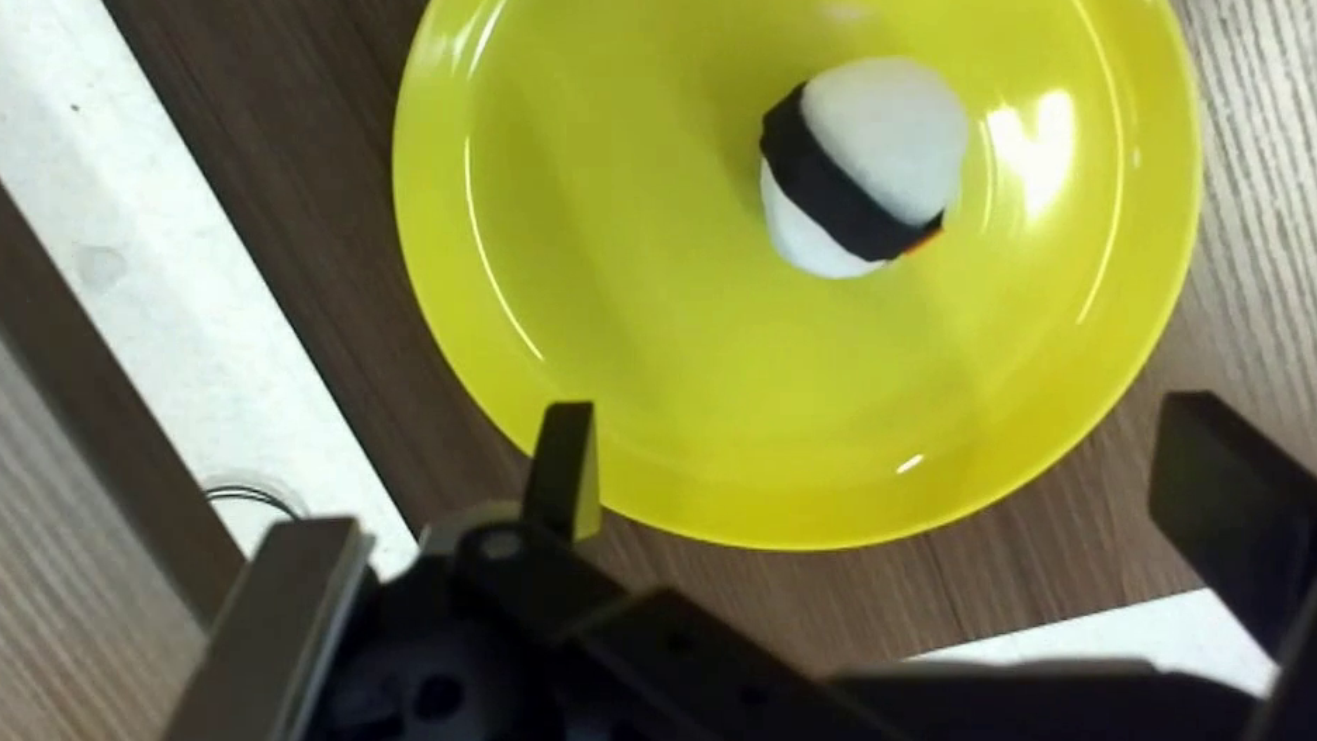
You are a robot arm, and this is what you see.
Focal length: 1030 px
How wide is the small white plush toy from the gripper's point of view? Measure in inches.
From the image, the width of the small white plush toy is estimated at 2.0 inches.
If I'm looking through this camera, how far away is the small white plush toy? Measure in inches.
From where the picture was taken, the small white plush toy is about 9.2 inches away.
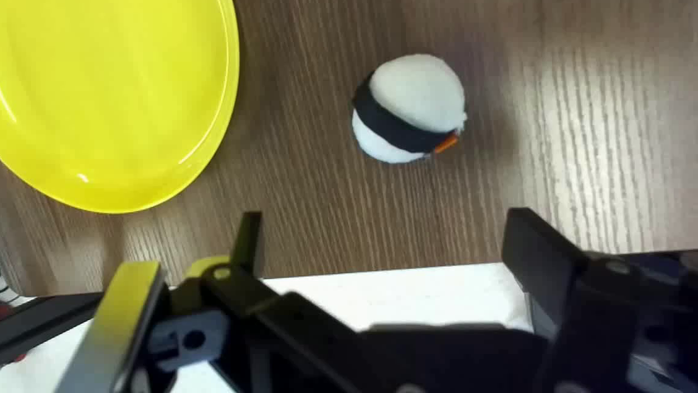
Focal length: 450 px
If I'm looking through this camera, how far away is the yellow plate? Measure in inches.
From where the picture was taken, the yellow plate is about 10.0 inches away.
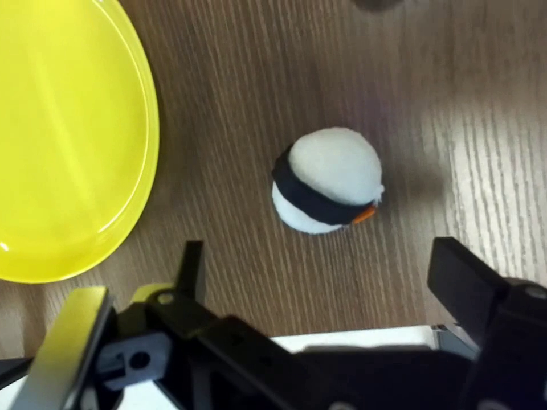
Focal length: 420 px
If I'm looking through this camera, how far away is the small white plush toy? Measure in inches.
From where the picture was taken, the small white plush toy is about 6.8 inches away.
